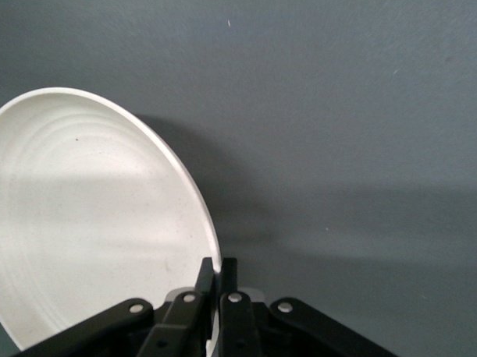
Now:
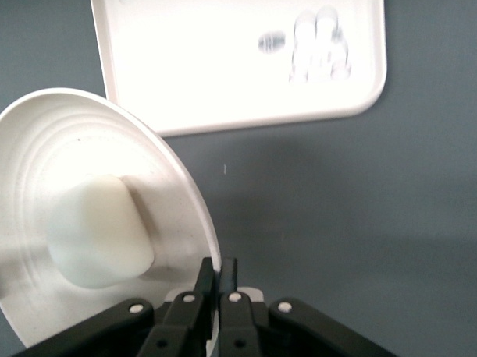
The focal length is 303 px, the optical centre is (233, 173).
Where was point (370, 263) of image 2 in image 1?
[374, 73]
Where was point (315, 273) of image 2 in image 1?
[280, 95]
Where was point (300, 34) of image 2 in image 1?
out of view
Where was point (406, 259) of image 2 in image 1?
[432, 65]
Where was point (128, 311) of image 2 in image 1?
on the gripper
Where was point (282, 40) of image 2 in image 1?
out of view
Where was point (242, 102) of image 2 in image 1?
out of view
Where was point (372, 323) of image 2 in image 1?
[361, 182]
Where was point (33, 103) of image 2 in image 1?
moved
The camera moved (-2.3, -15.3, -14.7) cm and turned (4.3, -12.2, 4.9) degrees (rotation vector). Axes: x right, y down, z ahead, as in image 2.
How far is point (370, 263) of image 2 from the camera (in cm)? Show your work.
Same point in image 1: (374, 73)
Lens distortion: small
Without the rotation = (374, 73) rotated by (-4.3, 12.2, -4.9) degrees = (448, 71)
Shift in y = 71 - 263 = -192 px
Pixels from centre = 71 - 173 = -102 px
Depth = (focal length · move down - pixels from centre · move ahead) / shift = (303 · (-15.3) - (-102) · (-14.7)) / (-192) = (-4635.9 - 1499.4) / (-192) = -6135.3 / (-192) = 32.0 cm
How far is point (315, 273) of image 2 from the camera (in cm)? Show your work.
Same point in image 1: (280, 95)
Lens distortion: small
Without the rotation = (280, 95) rotated by (-4.3, 12.2, -4.9) degrees = (342, 109)
Shift in y = 109 - 273 = -164 px
Pixels from centre = 109 - 173 = -64 px
Depth = (focal length · move down - pixels from centre · move ahead) / shift = (303 · (-15.3) - (-64) · (-14.7)) / (-164) = (-4635.9 - 940.8) / (-164) = -5576.7 / (-164) = 34.0 cm
